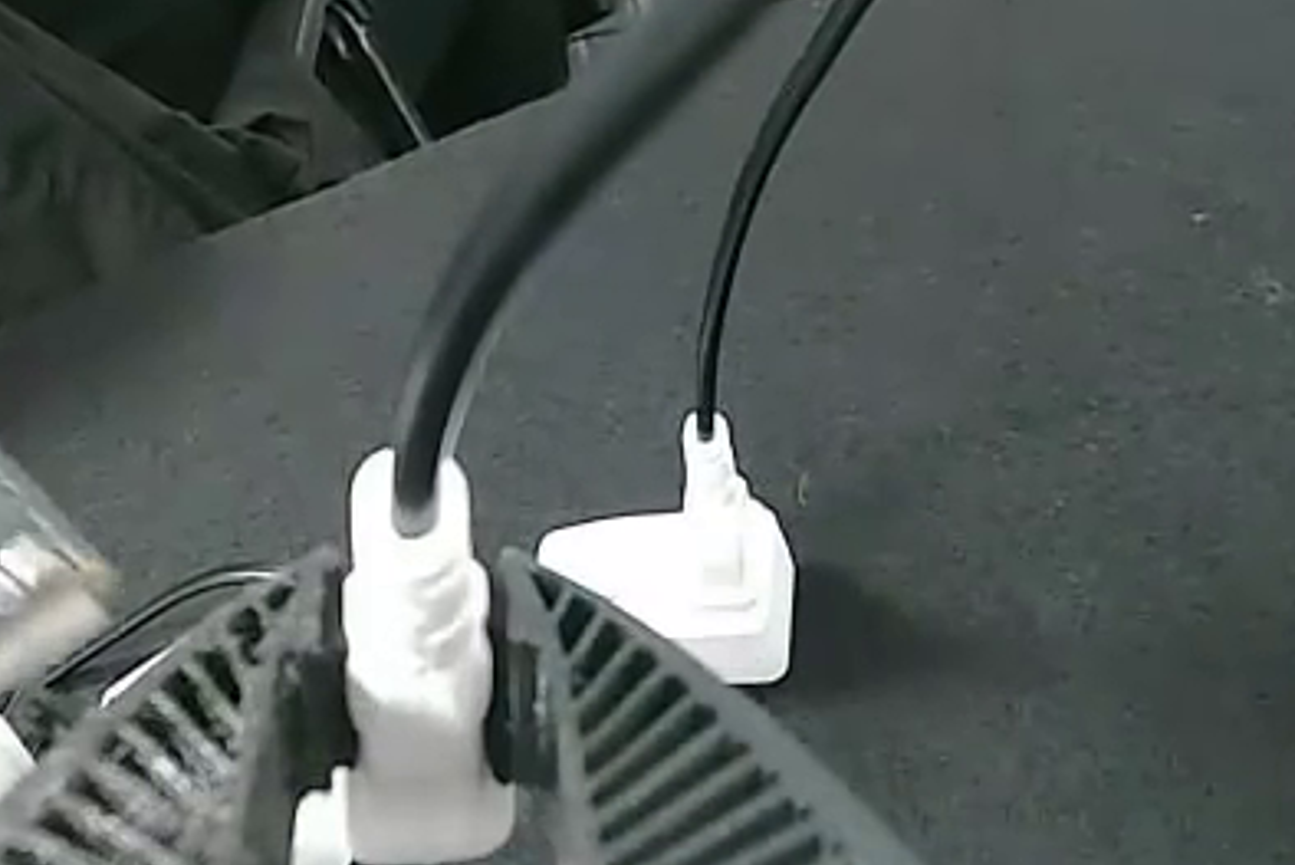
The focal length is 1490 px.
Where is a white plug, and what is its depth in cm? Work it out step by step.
Position in the image: (701, 573)
Endpoints: (652, 513), (784, 672)
Span in pixels = sqrt((784 - 652)^2 + (672 - 513)^2) = 207 px
Actual span ≈ 3.8 cm
Depth = focal length * actual span / span in pixels = 1490 * 3.8 / 207 = 27.4 cm
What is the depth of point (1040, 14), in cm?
36.7
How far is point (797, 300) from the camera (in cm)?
33.8
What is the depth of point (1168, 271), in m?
0.302
